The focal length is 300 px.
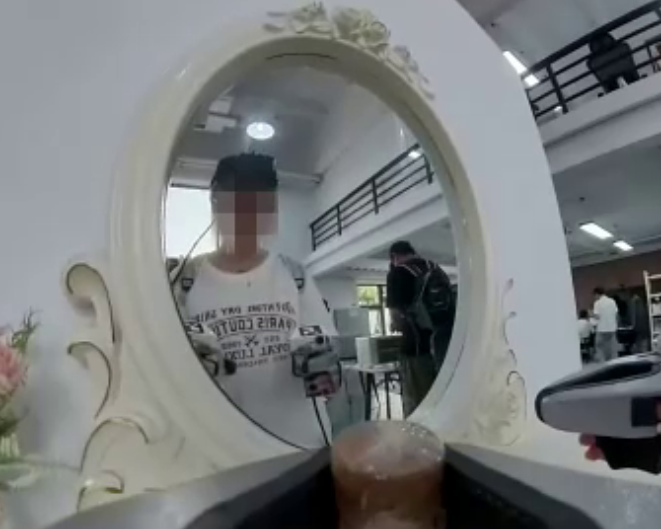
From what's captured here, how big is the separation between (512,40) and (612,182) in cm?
303.2

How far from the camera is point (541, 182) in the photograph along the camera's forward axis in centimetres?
77.8

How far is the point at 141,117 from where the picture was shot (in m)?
0.270

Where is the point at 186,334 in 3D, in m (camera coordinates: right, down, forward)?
(-0.132, 0.061, 0.259)

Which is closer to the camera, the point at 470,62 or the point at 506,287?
the point at 506,287

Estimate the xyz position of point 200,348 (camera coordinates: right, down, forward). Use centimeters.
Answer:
(-12.7, 7.8, 27.4)

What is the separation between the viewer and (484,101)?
64.7cm

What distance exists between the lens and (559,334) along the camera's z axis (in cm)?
62.6

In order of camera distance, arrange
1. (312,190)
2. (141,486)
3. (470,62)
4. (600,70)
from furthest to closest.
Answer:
(600,70)
(470,62)
(312,190)
(141,486)

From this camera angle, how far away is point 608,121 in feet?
6.293

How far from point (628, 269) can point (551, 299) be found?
6.563m

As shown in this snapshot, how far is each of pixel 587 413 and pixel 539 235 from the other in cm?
68.0

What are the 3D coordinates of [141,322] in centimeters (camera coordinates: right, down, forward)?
(-16.2, 4.5, 23.5)

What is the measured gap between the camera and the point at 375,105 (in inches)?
19.28

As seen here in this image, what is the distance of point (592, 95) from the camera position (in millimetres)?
2389

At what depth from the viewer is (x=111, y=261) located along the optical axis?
0.235 meters

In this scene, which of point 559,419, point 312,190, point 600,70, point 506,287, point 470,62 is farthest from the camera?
point 600,70

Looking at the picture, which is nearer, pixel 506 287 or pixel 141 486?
pixel 141 486

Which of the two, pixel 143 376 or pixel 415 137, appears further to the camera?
pixel 415 137

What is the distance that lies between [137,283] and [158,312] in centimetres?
3.1

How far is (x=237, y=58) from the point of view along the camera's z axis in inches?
13.25

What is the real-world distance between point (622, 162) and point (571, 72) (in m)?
1.284

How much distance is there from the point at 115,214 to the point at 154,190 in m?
0.041
